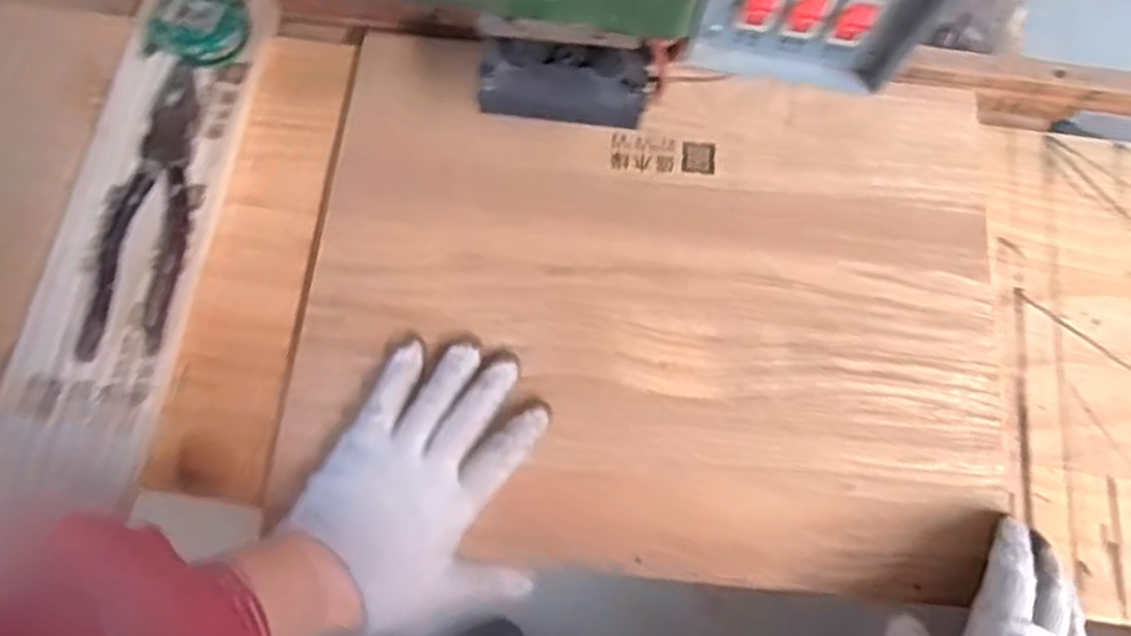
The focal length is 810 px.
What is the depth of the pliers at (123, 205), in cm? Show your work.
Edges: (185, 64), (81, 361)
True size across the line of sight ≈ 20.1 cm
Size in pixels = √((185 - 81)² + (361 - 64)²) = 315 px
Depth = focal length × true size / size in pixels = 810 × 20.1 / 315 = 51.7 cm
